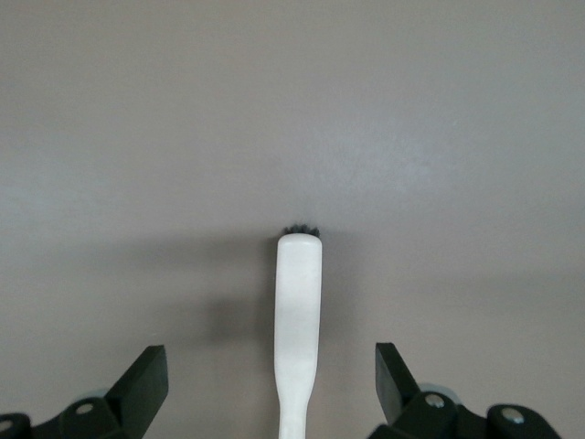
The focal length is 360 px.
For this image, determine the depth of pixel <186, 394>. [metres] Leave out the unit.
0.36

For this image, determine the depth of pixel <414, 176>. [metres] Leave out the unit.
0.34

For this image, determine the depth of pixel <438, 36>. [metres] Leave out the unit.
0.33

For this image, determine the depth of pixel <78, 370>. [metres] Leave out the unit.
0.36

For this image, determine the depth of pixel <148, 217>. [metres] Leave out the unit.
0.35

